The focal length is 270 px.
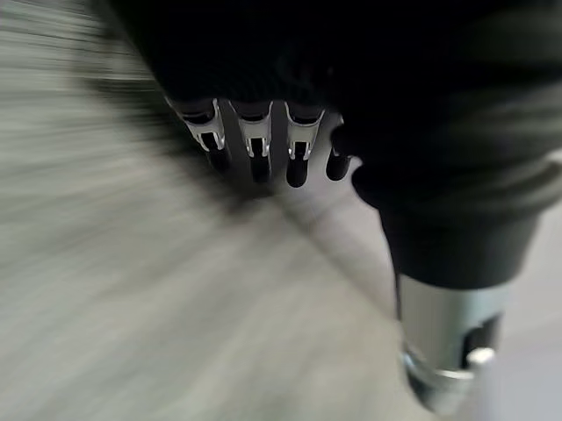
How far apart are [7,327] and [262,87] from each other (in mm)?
649

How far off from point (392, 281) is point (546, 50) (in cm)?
109.9

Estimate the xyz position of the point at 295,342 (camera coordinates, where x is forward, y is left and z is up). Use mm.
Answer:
(876, -29, -372)

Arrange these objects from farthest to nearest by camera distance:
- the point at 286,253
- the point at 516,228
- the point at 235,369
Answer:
the point at 286,253 > the point at 235,369 > the point at 516,228

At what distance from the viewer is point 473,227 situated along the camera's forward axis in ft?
0.288

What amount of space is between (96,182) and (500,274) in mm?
860

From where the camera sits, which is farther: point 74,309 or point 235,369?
point 235,369

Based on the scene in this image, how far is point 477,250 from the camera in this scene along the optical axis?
0.093 m

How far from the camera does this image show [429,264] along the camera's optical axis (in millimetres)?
102

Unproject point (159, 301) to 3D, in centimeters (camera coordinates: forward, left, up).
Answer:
(67.0, 31.1, -18.2)

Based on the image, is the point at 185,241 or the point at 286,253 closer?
the point at 185,241

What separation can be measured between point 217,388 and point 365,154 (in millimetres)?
719

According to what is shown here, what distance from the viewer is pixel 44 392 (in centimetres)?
46.5

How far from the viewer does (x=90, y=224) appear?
0.657 m

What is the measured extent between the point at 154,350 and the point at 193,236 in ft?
1.094

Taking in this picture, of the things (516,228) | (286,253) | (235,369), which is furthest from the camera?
(286,253)

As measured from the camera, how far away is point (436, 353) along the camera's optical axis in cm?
23.3

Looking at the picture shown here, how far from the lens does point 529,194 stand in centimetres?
10.1

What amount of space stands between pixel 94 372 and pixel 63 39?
1021 millimetres

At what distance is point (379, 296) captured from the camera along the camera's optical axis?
1.144 meters

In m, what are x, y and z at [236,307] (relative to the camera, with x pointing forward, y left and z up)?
(0.803, 0.147, -0.237)

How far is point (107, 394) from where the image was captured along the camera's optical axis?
1.716 feet

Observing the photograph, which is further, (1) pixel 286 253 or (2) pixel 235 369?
(1) pixel 286 253
